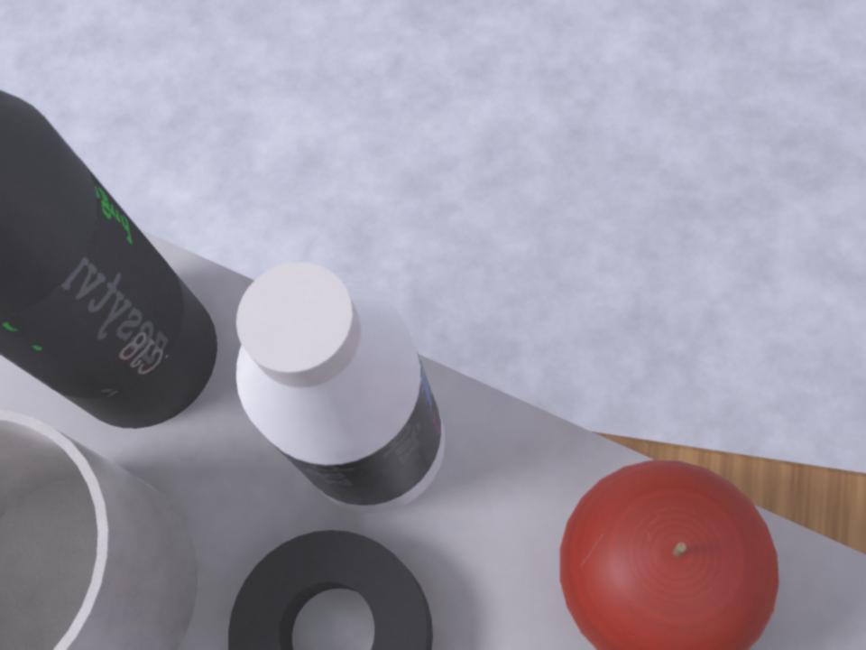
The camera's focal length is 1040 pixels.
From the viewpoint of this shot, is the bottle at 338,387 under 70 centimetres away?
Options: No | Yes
Yes
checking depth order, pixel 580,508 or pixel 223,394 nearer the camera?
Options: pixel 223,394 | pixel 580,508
pixel 580,508
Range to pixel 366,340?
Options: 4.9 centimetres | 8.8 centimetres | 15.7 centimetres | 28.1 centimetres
28.1 centimetres
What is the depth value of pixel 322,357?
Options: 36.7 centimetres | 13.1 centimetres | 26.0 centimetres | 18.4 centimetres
26.0 centimetres
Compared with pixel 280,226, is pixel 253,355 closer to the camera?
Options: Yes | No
Yes
